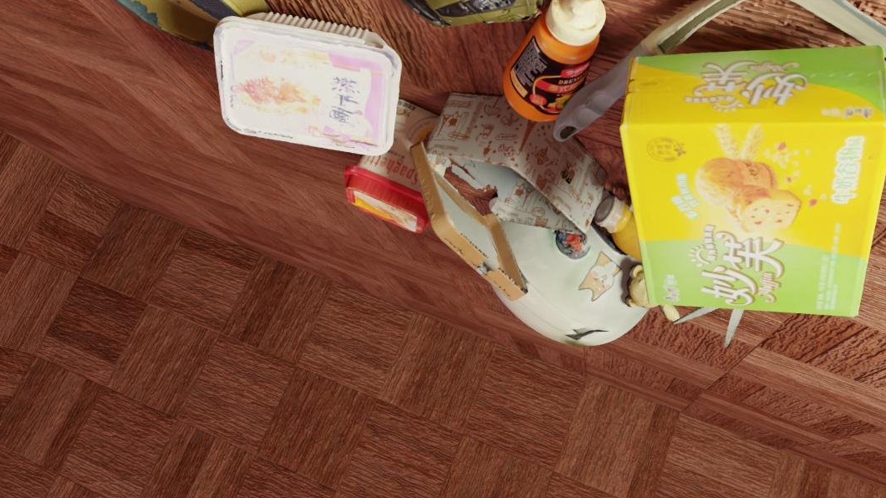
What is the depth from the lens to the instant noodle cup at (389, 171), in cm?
90.6
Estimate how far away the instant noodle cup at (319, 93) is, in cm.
76.0
